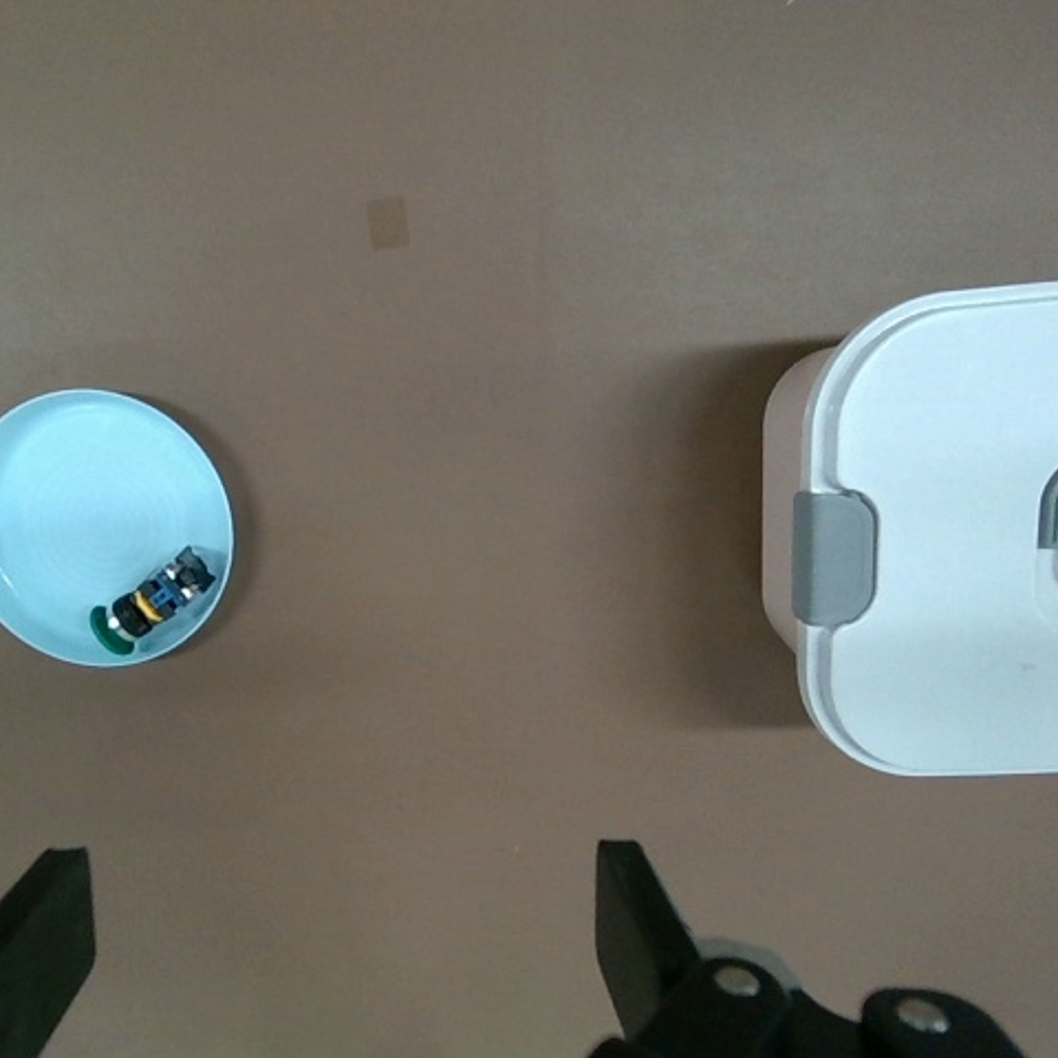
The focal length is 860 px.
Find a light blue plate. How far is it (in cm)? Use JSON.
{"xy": [84, 490], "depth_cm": 56.7}
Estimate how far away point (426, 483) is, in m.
0.556
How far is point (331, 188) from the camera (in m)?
0.523
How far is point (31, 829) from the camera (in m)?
0.619
